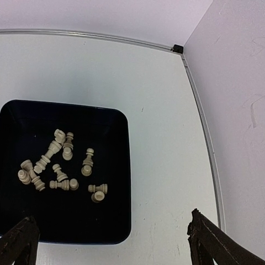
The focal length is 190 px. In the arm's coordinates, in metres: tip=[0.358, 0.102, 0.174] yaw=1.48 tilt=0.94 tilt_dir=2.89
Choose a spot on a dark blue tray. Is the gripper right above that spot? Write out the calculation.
Dark blue tray: at (106, 220)
Spot straight below the gripper: (86, 223)
Error right in the picture ≈ 0.031 m
Error up in the picture ≈ 0.005 m
Picture right, in the arm's axes = (cos(yaw), sin(yaw)) = (cos(1.48), sin(1.48)) = (0.091, 0.996)
Picture up, in the arm's axes = (-sin(yaw), cos(yaw)) = (-0.996, 0.091)
Move = error right * picture right + error up * picture up = 0.031 * (0.091, 0.996) + 0.005 * (-0.996, 0.091) = (-0.002, 0.031) m
Goal = tip + move = (0.358, 0.102) + (-0.002, 0.031) = (0.356, 0.133) m
Length of the move = sqrt((-0.002)^2 + 0.031^2) = 0.031 m
Lined up (within 0.02 m)? 0.031 >= 0.02, so no
